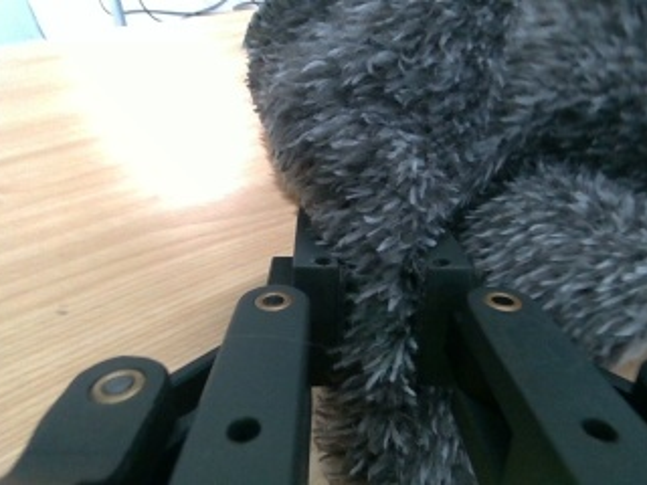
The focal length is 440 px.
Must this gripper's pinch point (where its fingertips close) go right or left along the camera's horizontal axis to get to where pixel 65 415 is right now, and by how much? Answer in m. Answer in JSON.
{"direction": "left", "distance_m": 0.040}

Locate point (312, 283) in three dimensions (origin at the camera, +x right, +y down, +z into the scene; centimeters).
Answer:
(-0.2, 0.8, 8.6)

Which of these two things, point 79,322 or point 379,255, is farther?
point 79,322

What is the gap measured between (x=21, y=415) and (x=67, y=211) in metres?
0.110

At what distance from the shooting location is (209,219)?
0.235 meters

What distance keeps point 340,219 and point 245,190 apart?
0.169 metres

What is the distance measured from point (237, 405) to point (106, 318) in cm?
15.9

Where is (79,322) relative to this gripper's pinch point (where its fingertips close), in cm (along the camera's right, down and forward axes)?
(-11.2, 3.9, 8.2)

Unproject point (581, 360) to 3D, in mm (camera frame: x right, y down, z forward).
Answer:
(37, 17, 62)

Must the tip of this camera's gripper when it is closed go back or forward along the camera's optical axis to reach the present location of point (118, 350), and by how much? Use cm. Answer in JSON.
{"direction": "forward", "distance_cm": 7.3}

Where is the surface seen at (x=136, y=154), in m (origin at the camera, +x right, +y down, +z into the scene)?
(-0.114, -0.054, 0.270)

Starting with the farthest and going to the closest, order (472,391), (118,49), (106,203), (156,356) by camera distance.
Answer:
(118,49)
(106,203)
(156,356)
(472,391)

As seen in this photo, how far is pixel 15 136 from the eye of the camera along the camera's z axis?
0.906 feet

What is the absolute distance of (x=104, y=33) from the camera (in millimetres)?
388

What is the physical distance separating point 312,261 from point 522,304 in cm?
3.9

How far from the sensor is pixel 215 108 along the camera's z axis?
1.021ft

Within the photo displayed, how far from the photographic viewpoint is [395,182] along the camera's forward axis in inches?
3.55

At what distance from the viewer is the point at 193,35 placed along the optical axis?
15.50 inches

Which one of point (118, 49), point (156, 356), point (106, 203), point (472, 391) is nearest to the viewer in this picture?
point (472, 391)

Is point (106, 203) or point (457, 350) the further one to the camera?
point (106, 203)

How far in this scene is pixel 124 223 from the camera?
0.754 feet

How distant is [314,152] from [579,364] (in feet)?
0.205

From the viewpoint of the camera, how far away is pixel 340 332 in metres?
0.090

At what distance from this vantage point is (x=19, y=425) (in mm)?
159

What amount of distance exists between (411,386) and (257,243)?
15.0 cm

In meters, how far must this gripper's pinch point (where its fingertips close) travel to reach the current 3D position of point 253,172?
0.169

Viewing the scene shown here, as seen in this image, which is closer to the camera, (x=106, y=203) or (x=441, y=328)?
(x=441, y=328)
